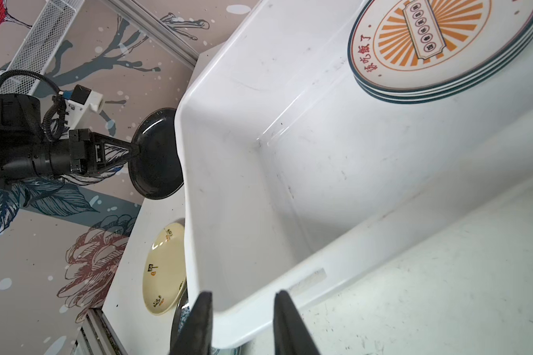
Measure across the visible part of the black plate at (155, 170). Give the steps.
Physical span: about 14.4 cm
Opposite edges: (149, 115), (158, 199)
Apparent span = sqrt((158 - 149)^2 + (199 - 115)^2) = 84 px
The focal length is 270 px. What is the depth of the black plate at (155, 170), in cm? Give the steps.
Depth = focal length * physical span / apparent span = 270 * 14.4 / 84 = 46.3 cm
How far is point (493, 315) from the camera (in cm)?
20.3
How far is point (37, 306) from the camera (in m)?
0.630
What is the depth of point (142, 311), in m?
0.528
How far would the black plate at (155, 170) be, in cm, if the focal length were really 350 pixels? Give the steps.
Depth = focal length * physical span / apparent span = 350 * 14.4 / 84 = 60.0 cm
